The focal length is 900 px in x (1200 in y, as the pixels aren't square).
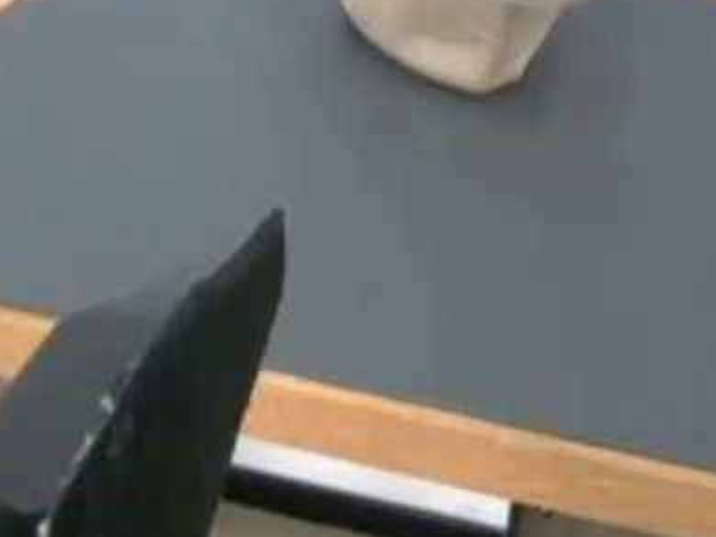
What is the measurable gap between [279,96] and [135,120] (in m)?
0.066

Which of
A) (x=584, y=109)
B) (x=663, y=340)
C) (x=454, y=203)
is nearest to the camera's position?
(x=663, y=340)

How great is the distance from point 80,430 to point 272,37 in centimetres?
42.8

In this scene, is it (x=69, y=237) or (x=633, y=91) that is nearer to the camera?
(x=69, y=237)

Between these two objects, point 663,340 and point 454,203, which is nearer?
point 663,340

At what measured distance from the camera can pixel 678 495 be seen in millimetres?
303

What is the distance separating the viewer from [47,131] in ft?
1.415

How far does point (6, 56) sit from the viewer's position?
47.6cm

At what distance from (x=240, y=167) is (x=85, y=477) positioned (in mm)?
333

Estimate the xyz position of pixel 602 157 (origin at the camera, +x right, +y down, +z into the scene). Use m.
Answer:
(0.122, -0.042, 0.437)

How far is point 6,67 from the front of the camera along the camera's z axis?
18.39 inches

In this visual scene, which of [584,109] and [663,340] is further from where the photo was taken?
[584,109]

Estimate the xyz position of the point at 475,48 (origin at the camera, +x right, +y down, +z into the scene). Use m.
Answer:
(0.059, -0.082, 0.447)

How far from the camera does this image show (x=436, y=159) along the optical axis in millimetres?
431

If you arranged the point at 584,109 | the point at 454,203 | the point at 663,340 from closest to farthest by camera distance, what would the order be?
the point at 663,340, the point at 454,203, the point at 584,109

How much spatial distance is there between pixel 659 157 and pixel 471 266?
12.9 centimetres

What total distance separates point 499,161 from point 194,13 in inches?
7.52

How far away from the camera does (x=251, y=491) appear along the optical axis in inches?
53.05

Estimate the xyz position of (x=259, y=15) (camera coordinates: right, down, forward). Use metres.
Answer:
(-0.052, -0.106, 0.524)

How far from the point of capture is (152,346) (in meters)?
0.103

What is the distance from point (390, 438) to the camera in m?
0.328

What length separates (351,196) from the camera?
40.7 cm

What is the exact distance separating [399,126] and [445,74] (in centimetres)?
3.8
